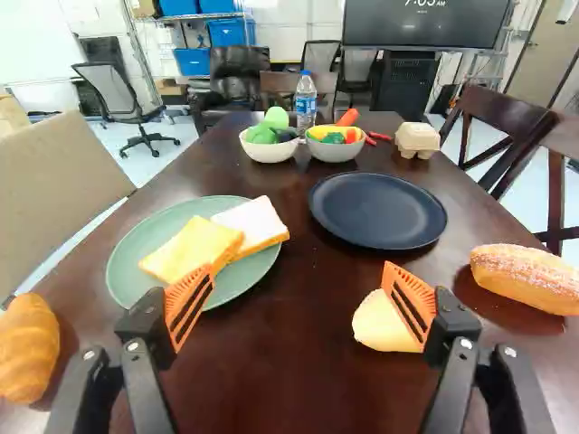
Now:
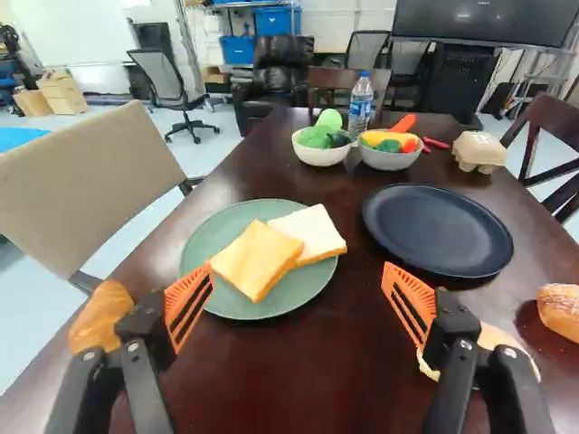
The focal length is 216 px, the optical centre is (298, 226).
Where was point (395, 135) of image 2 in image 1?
[339, 128]
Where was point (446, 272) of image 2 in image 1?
[387, 247]
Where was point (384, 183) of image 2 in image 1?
[331, 174]
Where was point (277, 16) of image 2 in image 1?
[230, 28]
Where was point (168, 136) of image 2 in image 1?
[124, 151]
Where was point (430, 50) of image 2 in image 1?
[378, 57]
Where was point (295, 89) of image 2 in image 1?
[254, 98]
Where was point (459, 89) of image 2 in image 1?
[407, 92]
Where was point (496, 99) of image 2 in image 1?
[442, 100]
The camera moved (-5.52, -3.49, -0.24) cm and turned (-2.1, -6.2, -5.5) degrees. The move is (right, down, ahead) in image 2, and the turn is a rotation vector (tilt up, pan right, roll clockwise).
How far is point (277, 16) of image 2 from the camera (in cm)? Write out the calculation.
Same point in image 1: (230, 28)
Lens distortion: small
Corrected for the turn = (230, 28) rotated by (2.1, 6.2, 5.5) degrees = (273, 13)
Parallax in x = 273 - 277 = -4 px, too small to triangulate
Depth ≈ 236.4 cm
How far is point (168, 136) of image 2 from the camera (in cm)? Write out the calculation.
Same point in image 1: (124, 151)
Lens distortion: small
Corrected for the turn = (124, 151) rotated by (2.1, 6.2, 5.5) degrees = (165, 134)
Parallax in x = 165 - 168 = -3 px, too small to triangulate
Depth ≈ 277.6 cm
